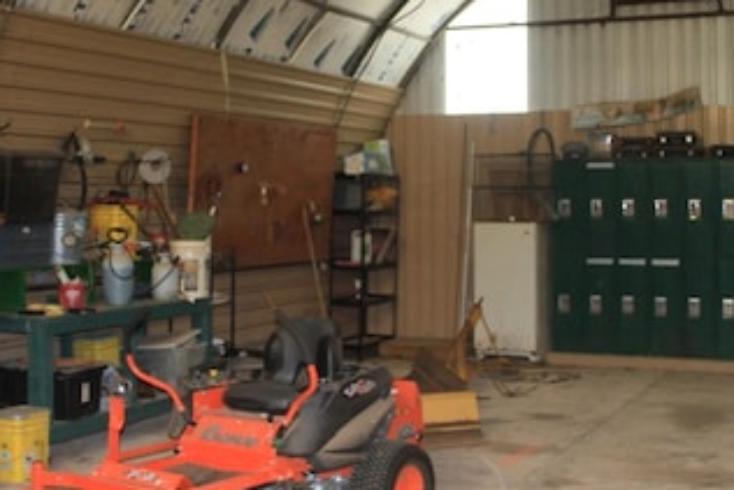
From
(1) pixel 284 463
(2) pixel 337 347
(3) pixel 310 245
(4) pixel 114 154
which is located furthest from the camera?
(3) pixel 310 245

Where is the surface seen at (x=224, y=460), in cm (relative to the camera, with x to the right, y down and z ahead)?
(-63, 95, 536)

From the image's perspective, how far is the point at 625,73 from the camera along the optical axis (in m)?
11.5

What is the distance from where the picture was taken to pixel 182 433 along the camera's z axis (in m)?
5.77

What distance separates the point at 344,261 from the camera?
37.7ft

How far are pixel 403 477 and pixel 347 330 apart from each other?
6482 mm

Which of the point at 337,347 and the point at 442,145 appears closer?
the point at 337,347

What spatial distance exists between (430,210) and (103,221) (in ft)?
15.5

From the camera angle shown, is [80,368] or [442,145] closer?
[80,368]

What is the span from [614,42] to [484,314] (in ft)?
9.67

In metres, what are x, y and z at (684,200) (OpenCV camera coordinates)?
(2.87, -0.40, 10.78)

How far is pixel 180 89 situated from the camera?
8.92m

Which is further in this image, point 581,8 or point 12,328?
point 581,8

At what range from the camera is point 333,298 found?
11.6 m

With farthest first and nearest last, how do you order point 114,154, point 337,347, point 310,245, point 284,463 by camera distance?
point 310,245
point 114,154
point 337,347
point 284,463

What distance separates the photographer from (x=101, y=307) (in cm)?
747

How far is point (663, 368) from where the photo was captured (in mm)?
10963

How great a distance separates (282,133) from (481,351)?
2849 millimetres

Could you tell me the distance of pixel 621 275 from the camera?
11.1m

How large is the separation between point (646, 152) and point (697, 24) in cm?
142

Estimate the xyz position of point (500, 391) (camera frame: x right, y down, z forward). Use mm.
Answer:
(1071, 1166, 9662)

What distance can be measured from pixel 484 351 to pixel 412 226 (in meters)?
1.62

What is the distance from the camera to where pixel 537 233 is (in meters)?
11.3
